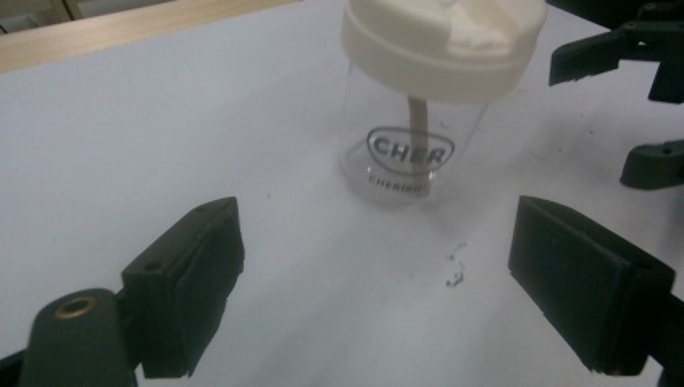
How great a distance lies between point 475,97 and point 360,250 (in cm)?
9.8

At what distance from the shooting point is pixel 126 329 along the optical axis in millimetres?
62

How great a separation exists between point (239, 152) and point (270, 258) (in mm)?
81

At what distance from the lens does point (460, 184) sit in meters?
0.232

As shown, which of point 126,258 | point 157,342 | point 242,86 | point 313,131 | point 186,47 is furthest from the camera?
point 186,47

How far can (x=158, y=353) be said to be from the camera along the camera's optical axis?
0.066 m

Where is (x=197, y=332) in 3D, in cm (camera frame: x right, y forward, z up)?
(-3.0, 7.1, -2.8)

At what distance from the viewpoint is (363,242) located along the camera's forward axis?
0.641 feet

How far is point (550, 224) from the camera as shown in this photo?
0.261ft

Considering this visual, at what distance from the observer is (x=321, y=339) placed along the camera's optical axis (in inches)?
6.32

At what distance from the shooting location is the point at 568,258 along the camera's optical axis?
7.5 centimetres

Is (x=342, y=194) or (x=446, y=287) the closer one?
(x=446, y=287)

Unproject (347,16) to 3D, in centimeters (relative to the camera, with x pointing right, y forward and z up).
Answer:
(0.2, 14.2, 7.2)

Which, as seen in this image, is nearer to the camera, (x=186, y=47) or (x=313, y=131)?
(x=313, y=131)

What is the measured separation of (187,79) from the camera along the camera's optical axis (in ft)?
0.880

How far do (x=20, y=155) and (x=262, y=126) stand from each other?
0.143 meters

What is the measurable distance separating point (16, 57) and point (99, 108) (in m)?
0.128

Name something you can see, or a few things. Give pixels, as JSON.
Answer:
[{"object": "oval printed logo", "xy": [410, 150]}]
